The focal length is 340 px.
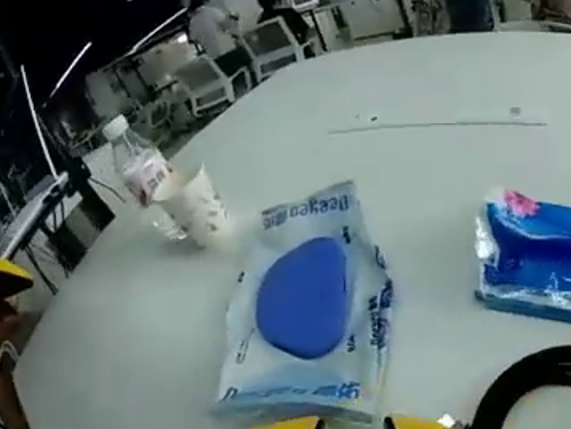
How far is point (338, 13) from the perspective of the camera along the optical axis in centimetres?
338.6

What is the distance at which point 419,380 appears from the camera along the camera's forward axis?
0.543 ft

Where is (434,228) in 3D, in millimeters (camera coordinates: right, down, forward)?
(118, 9, 253)

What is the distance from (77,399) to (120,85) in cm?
551.9

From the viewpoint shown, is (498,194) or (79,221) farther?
(79,221)

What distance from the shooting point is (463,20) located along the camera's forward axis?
2058 millimetres

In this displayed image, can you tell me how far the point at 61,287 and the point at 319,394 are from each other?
585 millimetres

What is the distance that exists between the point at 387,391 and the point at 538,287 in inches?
4.50

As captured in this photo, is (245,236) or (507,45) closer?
(245,236)

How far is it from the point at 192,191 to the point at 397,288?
0.219 m

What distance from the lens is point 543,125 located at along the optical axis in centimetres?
29.9

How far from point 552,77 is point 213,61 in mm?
2950

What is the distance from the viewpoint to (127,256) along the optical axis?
470mm

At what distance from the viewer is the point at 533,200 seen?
0.226 metres

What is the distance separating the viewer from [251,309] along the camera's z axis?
25.9 centimetres

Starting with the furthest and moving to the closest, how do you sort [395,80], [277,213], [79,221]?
[79,221] → [395,80] → [277,213]

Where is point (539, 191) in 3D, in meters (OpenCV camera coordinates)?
(0.213, -0.029, 0.230)

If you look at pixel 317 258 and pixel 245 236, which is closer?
pixel 317 258

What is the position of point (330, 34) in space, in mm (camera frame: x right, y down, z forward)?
(403, -1997, 3345)

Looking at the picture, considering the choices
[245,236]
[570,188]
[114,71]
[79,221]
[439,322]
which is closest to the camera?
[439,322]

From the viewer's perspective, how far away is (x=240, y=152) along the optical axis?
0.569 m

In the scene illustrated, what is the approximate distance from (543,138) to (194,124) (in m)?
4.417

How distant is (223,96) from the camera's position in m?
3.053
